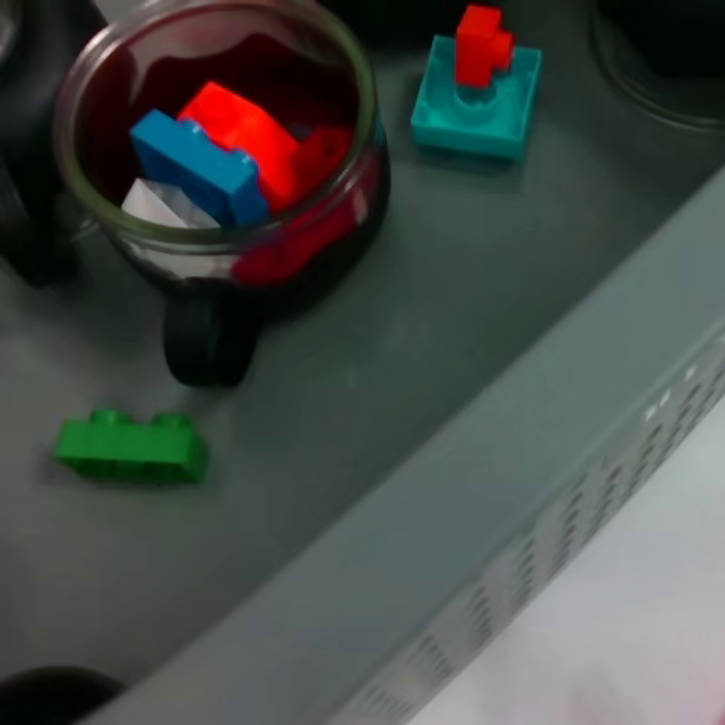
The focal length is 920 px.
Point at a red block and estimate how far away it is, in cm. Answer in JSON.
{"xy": [485, 49], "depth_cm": 24.9}
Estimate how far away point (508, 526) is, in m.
0.07
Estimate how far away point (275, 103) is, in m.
0.26
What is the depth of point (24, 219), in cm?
22.0
